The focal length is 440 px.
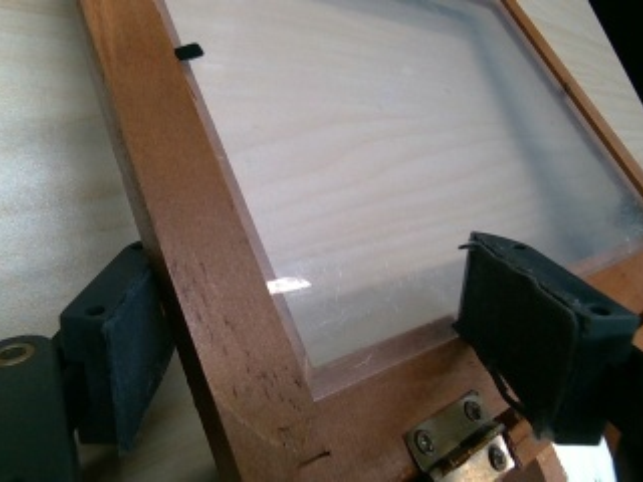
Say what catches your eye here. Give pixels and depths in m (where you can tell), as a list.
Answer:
- clear pane (382, 171)
- hinge (453, 438): 0.086 m

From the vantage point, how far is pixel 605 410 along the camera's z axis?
0.07 metres

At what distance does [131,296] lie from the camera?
65 mm

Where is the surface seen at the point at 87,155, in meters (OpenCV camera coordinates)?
(-0.062, -0.022, 0.110)

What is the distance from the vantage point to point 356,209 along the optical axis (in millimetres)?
164

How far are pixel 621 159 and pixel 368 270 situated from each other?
0.549 feet

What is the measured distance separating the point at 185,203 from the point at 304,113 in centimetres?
10.3

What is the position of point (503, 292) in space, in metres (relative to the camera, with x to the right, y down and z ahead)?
(0.034, 0.010, 0.084)

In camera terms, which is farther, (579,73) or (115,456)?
(579,73)

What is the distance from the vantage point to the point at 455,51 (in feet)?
0.85

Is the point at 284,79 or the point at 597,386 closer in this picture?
the point at 597,386

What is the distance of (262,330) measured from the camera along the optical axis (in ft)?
0.22

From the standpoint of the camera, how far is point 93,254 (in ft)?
0.34

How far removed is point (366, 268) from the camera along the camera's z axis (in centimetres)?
15.7

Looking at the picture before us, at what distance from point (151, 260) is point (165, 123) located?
0.03 m

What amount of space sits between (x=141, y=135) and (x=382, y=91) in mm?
147

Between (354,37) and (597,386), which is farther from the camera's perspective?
(354,37)

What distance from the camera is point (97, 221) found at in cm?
10.6
